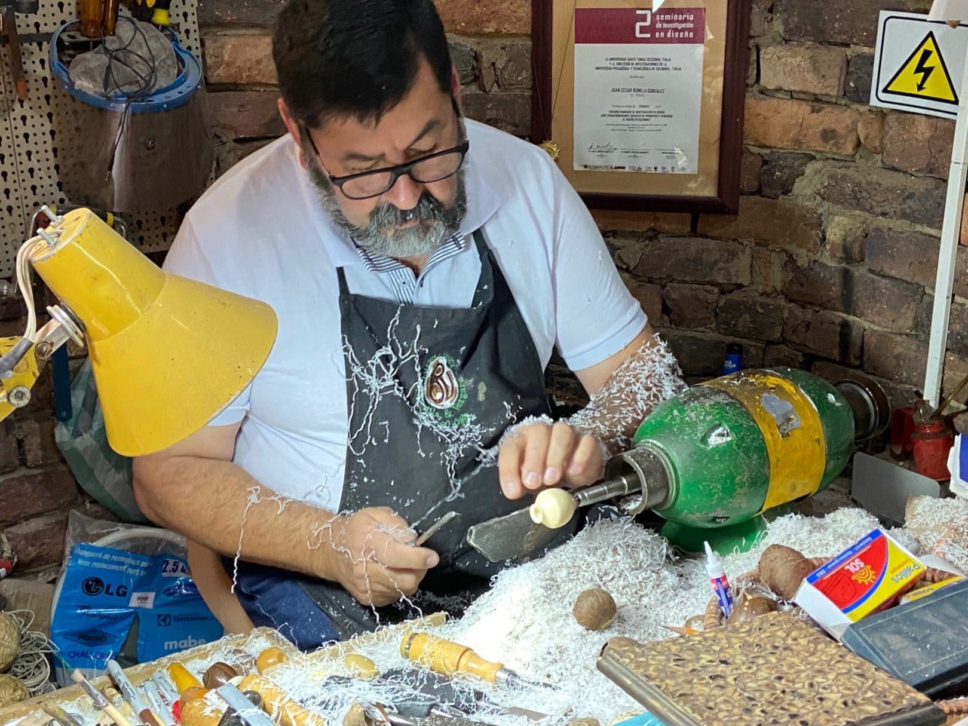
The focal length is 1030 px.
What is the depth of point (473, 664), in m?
0.98
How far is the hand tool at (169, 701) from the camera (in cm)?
98.1
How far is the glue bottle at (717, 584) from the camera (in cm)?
100.1
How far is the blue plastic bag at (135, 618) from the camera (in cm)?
164.9
